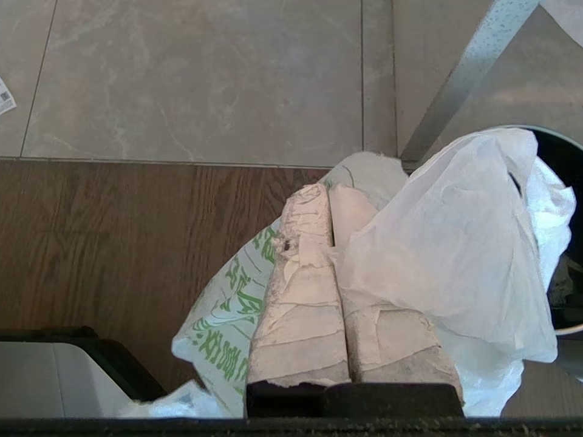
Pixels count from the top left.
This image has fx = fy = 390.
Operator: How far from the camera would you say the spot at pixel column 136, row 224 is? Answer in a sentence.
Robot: From where the picture was taken, the spot at pixel column 136, row 224 is about 66.6 cm away.
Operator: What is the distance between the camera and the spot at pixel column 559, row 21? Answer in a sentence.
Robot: In camera coordinates, the spot at pixel column 559, row 21 has a depth of 77.8 cm.
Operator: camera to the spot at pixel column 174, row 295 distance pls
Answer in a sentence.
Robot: The estimated depth of the spot at pixel column 174, row 295 from the camera is 63.7 cm.
